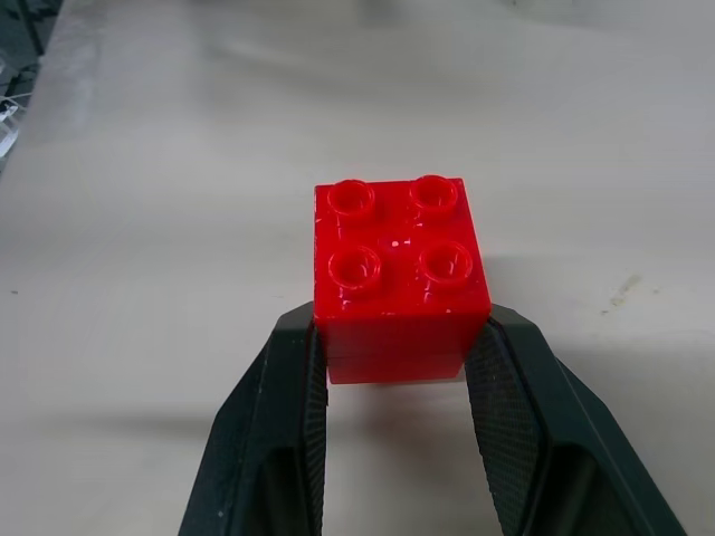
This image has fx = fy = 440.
- How far from the camera would you say the red cube near (400,275) is? Reply in plain English.
- The distance between the lens and the red cube near (400,275) is 3.1 in.
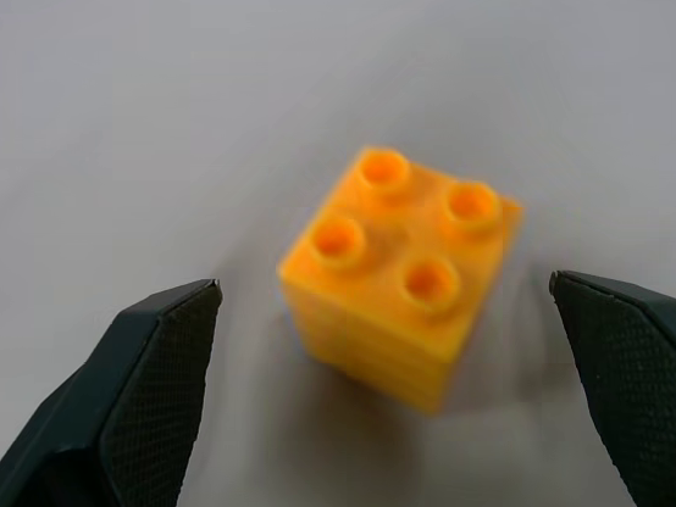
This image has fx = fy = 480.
- How far from the camera would you say the spot at pixel (454,198) is? Reply in plain English.
- The distance between the lens and the spot at pixel (454,198) is 3.5 in.
